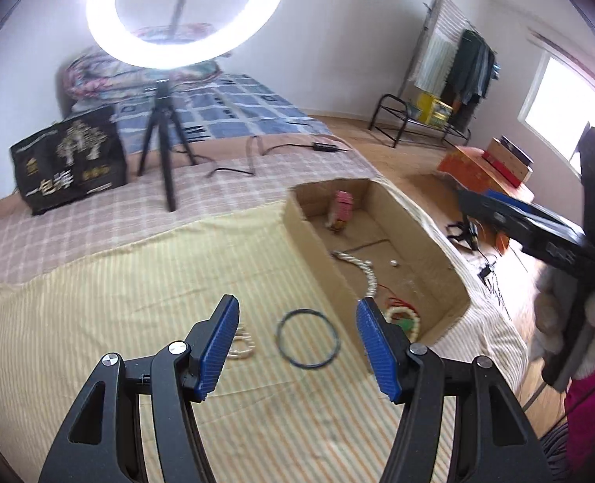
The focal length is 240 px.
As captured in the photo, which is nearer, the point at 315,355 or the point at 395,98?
the point at 315,355

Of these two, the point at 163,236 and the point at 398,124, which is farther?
the point at 398,124

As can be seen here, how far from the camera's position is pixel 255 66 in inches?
50.28

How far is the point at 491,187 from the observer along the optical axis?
1170mm

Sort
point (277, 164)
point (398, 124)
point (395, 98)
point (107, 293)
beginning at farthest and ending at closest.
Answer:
point (398, 124), point (395, 98), point (277, 164), point (107, 293)

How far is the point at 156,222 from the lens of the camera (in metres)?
0.31

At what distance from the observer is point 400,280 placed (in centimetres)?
33.1

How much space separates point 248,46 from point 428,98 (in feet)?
5.04

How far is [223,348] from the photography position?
9.3 cm

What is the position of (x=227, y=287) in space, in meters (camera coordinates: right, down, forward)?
(-0.081, 0.054, 0.270)

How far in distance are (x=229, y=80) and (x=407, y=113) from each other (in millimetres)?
1251

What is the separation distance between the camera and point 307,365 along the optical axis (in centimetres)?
23.0

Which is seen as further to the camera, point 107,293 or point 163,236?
point 163,236

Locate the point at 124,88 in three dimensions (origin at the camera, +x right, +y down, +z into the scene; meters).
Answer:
(-0.708, -0.625, 0.646)

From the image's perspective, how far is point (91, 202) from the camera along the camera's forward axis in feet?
0.98

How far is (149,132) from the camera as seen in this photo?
314 millimetres

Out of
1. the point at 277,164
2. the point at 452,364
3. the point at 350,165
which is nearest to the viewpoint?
the point at 452,364

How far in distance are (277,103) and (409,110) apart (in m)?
1.19

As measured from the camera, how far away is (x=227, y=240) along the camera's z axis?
31.6cm

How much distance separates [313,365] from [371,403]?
0.261 ft

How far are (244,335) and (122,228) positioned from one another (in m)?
0.23

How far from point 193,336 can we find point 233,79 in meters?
1.41

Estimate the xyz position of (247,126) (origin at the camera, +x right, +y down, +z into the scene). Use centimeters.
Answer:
(-14.1, -32.9, 62.9)
